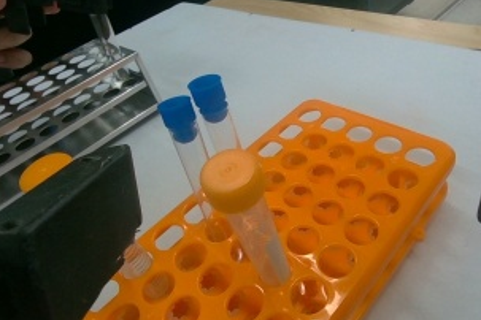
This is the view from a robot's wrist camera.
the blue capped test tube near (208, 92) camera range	158 millimetres
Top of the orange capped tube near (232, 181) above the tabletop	130 millimetres
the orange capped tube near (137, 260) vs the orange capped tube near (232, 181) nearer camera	The orange capped tube near (232, 181)
